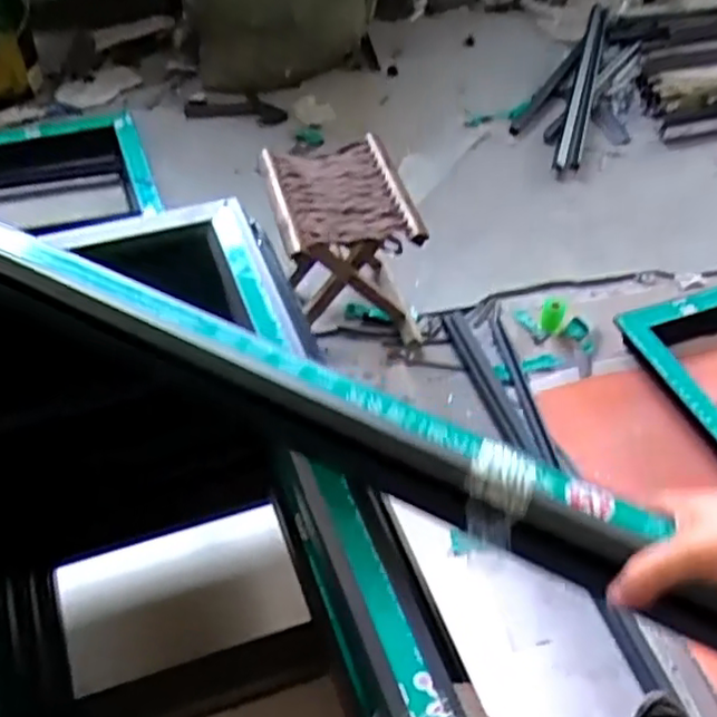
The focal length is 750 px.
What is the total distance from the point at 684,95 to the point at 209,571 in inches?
69.44

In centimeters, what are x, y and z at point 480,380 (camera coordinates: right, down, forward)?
(24.2, 4.9, 148.0)

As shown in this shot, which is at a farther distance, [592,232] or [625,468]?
[592,232]

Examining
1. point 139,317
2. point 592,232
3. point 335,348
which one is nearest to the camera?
point 139,317

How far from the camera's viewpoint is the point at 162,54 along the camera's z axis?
2286 mm

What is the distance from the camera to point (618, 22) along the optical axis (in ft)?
7.573

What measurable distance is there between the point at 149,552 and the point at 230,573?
0.411 ft

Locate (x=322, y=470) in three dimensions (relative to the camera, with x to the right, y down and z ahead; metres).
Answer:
(-0.027, 0.087, 0.569)

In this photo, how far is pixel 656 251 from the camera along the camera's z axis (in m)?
1.796

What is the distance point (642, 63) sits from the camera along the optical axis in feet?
7.226

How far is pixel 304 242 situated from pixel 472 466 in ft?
2.850

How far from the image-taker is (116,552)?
1122 mm

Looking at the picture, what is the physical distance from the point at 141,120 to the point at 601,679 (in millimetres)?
1733

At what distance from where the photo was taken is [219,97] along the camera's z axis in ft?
7.009

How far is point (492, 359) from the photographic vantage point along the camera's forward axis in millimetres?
1485

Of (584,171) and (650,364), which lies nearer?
(650,364)

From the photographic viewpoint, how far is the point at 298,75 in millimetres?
2208

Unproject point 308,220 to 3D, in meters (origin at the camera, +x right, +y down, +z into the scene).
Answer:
(-0.085, -0.234, 1.347)

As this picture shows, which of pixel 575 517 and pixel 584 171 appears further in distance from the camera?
pixel 584 171

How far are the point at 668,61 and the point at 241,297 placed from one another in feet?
6.502

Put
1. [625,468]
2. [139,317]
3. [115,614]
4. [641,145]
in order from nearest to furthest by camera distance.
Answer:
[139,317] < [115,614] < [625,468] < [641,145]

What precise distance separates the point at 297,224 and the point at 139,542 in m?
0.591

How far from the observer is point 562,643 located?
1061mm
